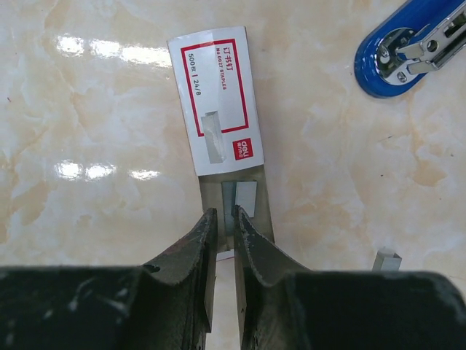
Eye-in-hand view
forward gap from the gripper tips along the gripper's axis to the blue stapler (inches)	2.0
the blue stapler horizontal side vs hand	right
